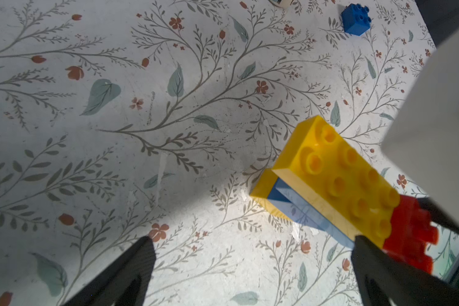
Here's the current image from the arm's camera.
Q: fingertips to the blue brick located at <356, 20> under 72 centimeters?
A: Yes
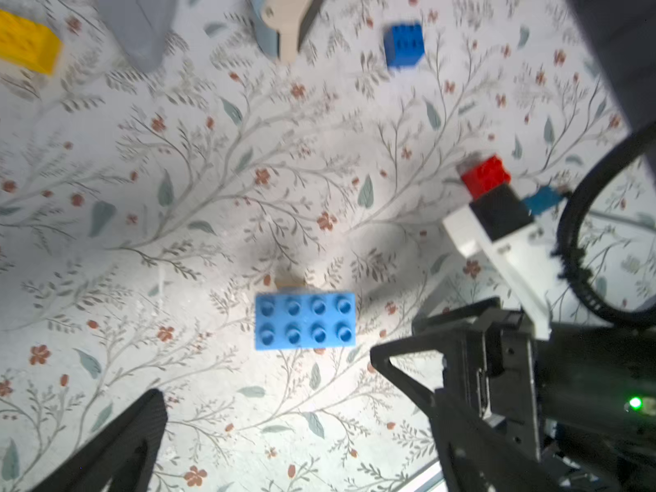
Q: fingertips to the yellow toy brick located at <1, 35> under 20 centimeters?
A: No
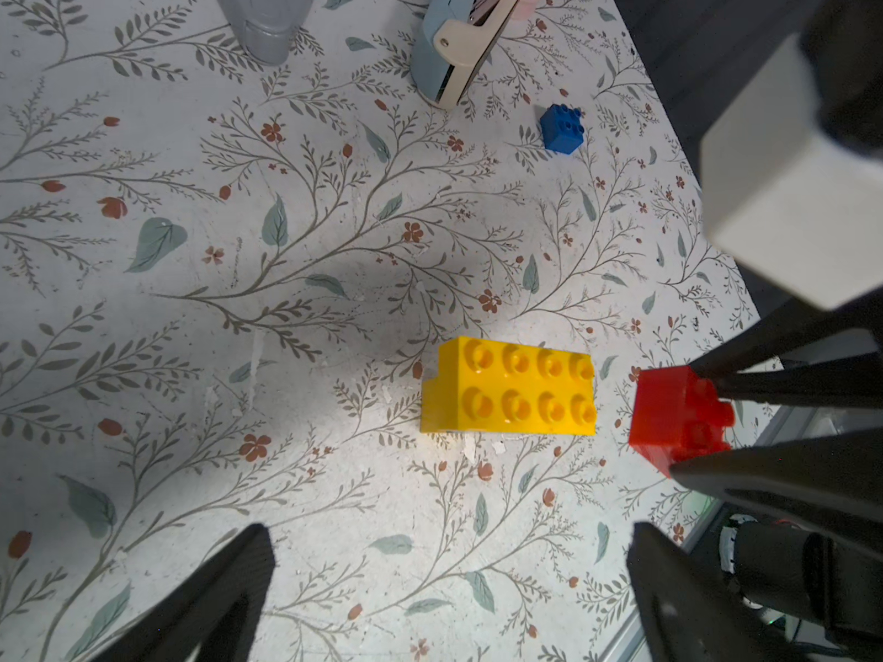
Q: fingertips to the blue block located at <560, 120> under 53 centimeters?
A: Yes
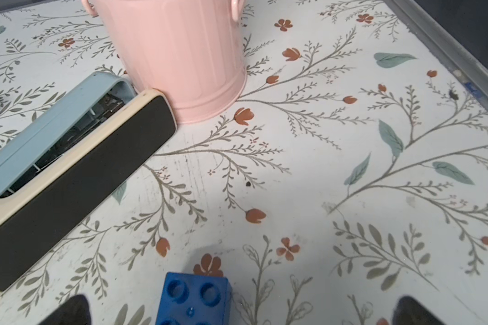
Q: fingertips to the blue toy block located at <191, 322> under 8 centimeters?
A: Yes
